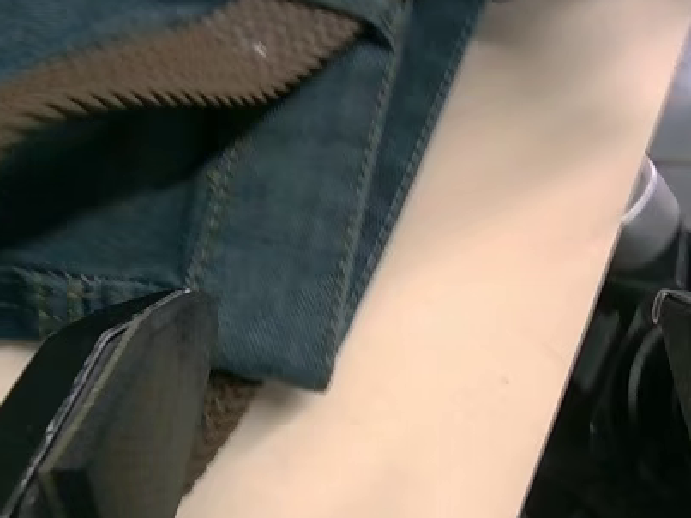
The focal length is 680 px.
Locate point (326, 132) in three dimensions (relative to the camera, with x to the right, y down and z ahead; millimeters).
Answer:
(-5, -32, 172)

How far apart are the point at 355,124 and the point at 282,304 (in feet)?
0.165

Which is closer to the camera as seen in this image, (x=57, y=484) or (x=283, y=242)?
(x=57, y=484)

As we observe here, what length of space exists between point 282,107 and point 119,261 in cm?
5.5

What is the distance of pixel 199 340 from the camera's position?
9.8cm

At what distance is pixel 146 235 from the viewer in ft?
0.530

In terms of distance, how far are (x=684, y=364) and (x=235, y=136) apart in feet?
0.378

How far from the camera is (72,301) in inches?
5.97

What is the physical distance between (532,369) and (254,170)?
0.111 meters

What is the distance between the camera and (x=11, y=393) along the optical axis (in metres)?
0.066

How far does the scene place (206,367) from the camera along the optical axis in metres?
0.102

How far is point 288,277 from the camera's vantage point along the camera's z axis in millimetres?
164

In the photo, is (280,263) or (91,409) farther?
(280,263)

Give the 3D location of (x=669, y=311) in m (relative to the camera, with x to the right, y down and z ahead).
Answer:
(0.049, 0.008, 0.098)

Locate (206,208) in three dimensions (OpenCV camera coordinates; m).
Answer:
(-0.033, -0.012, 0.163)

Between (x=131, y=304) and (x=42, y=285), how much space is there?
73 millimetres

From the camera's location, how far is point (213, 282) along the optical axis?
0.157m

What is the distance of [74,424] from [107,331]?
0.015 metres

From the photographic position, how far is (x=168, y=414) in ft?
0.268

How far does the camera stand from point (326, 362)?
0.518 feet
